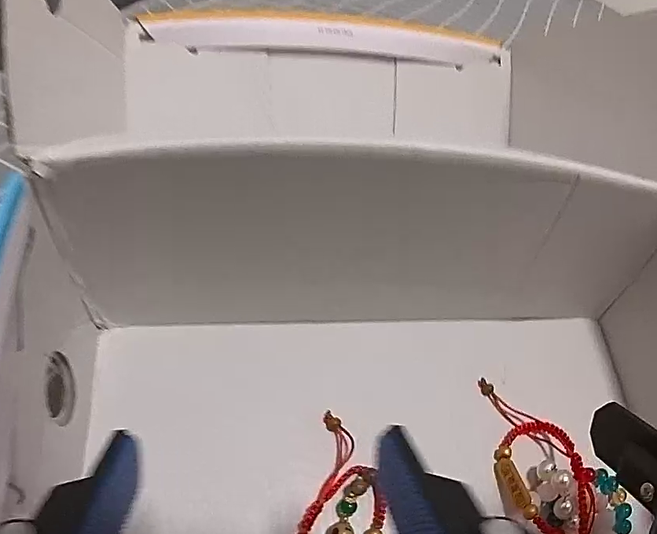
Point to the open white cardboard box, then give the depth in cm. Answer: (339, 232), 21.2 centimetres
Based on this photo, what's the distance between the surface at (72, 364) and the surface at (307, 472)? Answer: about 12.4 centimetres
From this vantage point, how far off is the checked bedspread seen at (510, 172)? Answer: This photo doesn't show any checked bedspread.
Is the surface at (405, 83) more remote from the camera than the surface at (38, 145)? Return a boolean. Answer: true
